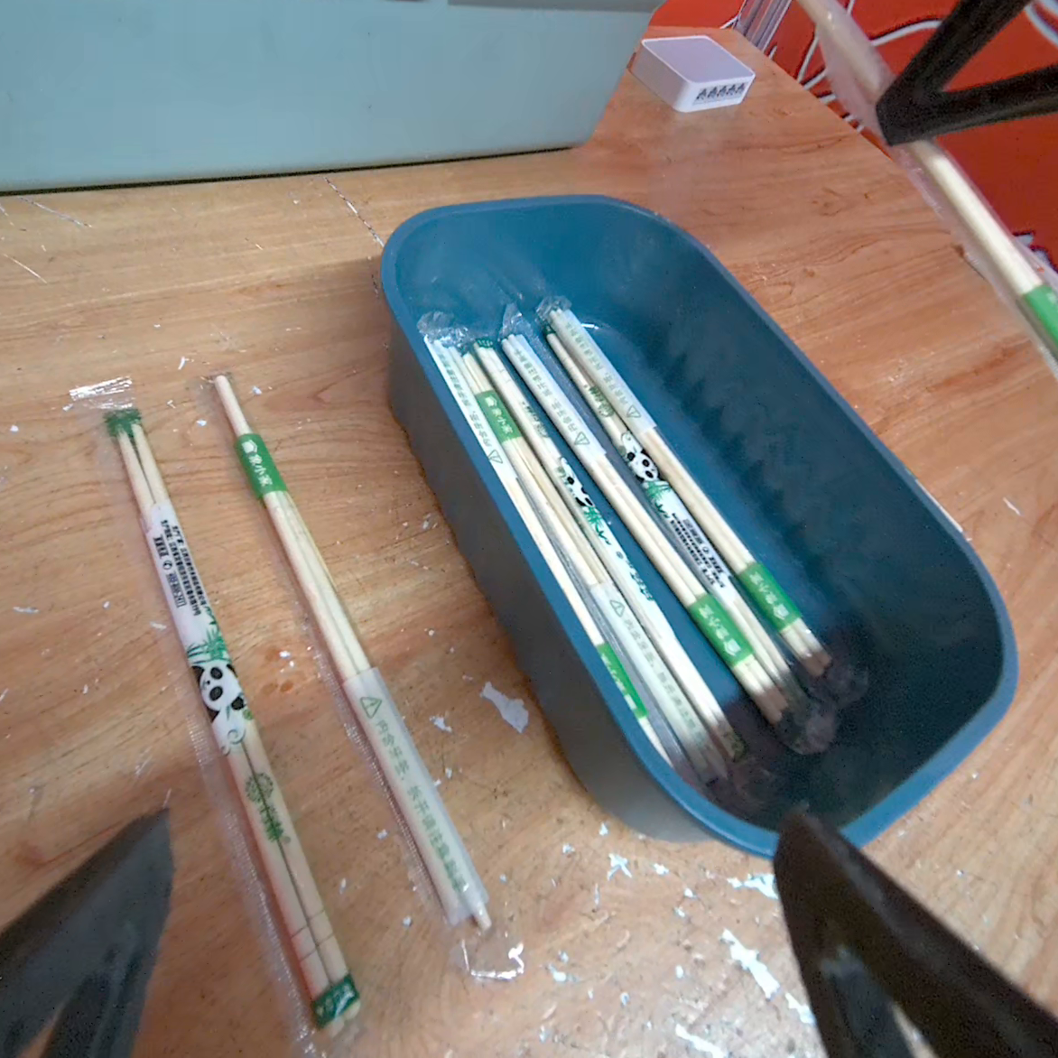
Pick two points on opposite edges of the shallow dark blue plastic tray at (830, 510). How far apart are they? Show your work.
True size ≈ 23.6 cm
Edges: (399, 228), (905, 812)
Size in pixels = √((905 - 399)² + (812 - 228)²) = 773 px
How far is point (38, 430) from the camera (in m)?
0.223
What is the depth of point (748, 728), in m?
0.227
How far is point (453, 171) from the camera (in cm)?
37.9
